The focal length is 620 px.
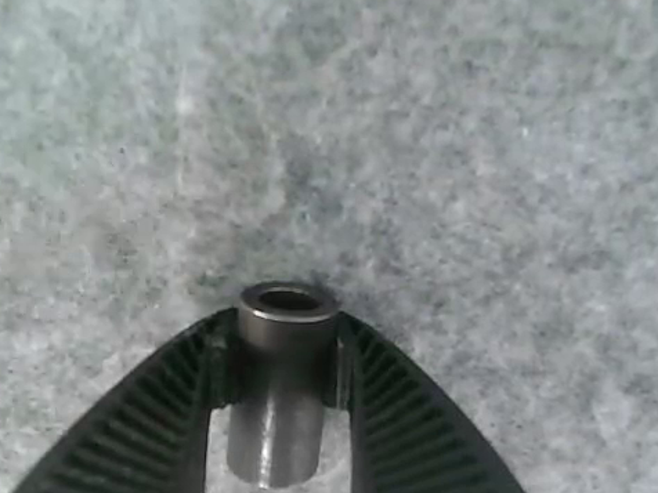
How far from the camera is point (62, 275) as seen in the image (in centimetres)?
12.2

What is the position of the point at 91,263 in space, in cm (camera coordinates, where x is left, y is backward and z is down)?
(4.6, -12.2, 0.3)

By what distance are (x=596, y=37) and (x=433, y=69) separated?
28 millimetres

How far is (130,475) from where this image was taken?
8.5cm

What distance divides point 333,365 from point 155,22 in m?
0.068

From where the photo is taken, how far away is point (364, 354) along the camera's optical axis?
112 mm

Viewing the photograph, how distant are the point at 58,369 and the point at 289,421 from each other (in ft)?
0.168

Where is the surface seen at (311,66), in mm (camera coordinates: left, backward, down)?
(3, -108, -32)

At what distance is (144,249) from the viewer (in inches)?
4.73

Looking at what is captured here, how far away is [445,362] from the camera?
0.126 metres

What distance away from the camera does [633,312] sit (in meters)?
0.123

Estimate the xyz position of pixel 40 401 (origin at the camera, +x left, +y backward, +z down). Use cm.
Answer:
(6.0, -13.1, 3.2)

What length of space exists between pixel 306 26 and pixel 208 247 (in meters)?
0.045

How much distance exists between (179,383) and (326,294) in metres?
0.032

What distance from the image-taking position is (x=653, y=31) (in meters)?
0.107

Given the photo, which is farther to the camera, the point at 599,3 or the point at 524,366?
the point at 524,366

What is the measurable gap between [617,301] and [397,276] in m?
0.043

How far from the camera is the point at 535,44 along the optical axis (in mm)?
108

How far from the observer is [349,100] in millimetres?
110
